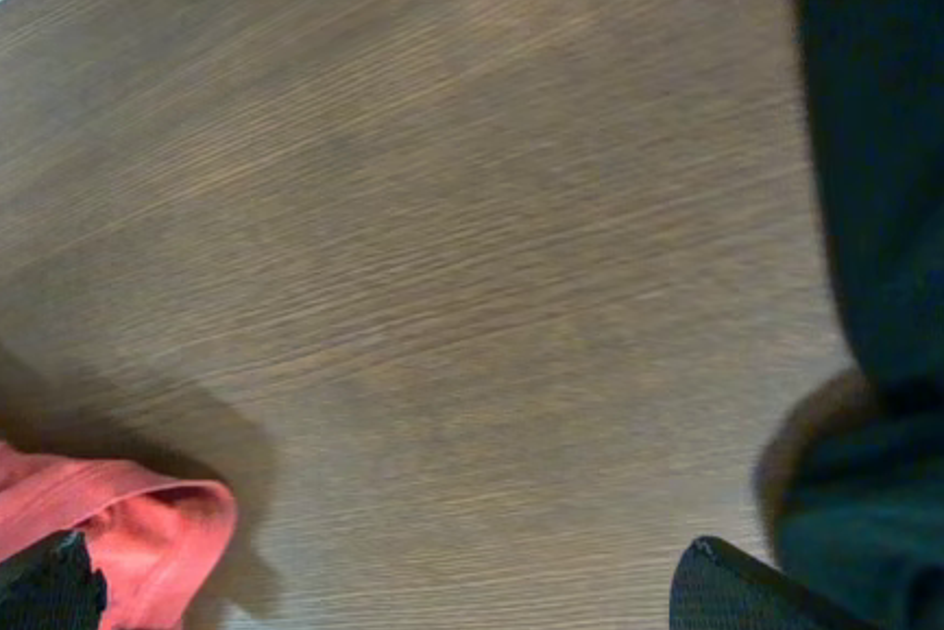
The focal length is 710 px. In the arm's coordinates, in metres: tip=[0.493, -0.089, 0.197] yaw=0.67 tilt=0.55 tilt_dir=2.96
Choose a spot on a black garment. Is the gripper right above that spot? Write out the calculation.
Black garment: at (936, 517)
Where the gripper would land: (577, 389)
Error right in the picture ≈ 0.114 m
Error up in the picture ≈ -0.033 m
Picture right, in the arm's axes = (cos(yaw), sin(yaw)) = (cos(0.67), sin(0.67)) = (0.784, 0.621)
Picture up, in the arm's axes = (-sin(yaw), cos(yaw)) = (-0.621, 0.784)
Move = error right × picture right + error up × picture up = 0.114 × (0.784, 0.621) + (-0.033) × (-0.621, 0.784) = (0.110, 0.045) m
Goal = tip + move = (0.493, -0.089) + (0.110, 0.045) = (0.603, -0.044) m
Distance to move = √(0.110² + 0.045²) = 0.119 m
Lined up (within 0.02 m)? 0.119 ≥ 0.02, so no
